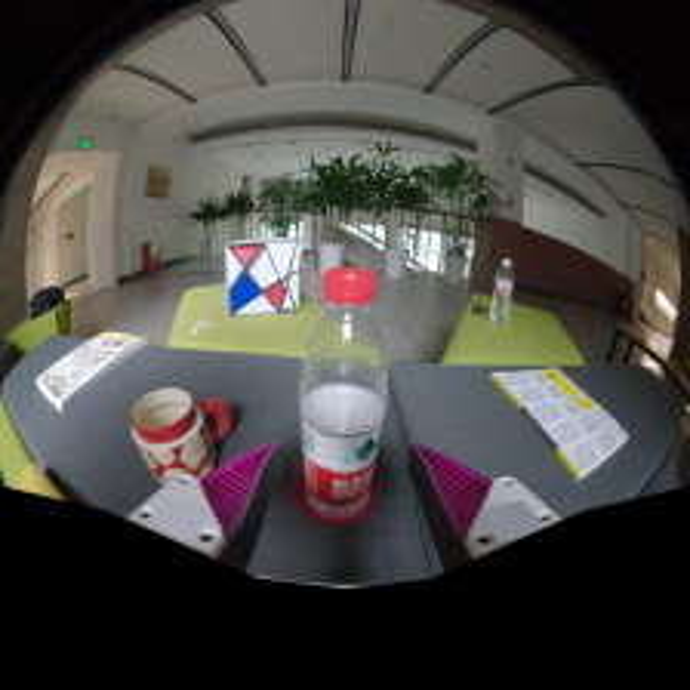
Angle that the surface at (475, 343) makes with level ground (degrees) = 2 deg
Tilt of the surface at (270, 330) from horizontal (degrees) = 1 deg
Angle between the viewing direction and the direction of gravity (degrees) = 66 deg
